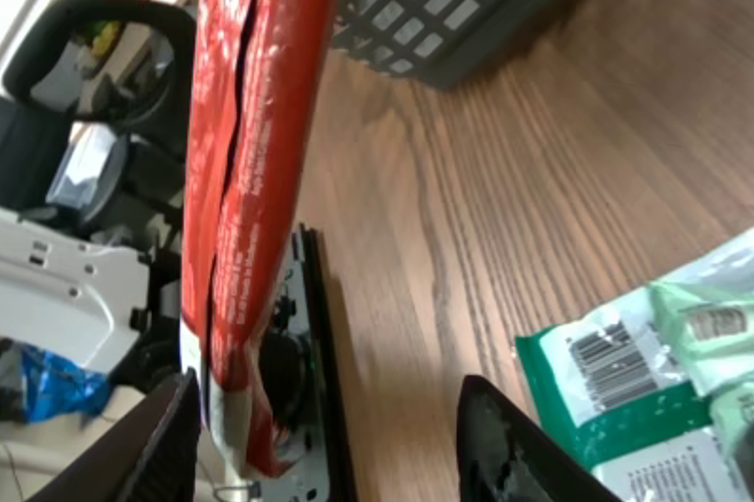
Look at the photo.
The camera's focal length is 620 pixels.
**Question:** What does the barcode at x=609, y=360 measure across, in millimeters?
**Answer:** 28 mm.

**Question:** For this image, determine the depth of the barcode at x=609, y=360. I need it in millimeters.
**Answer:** 299 mm.

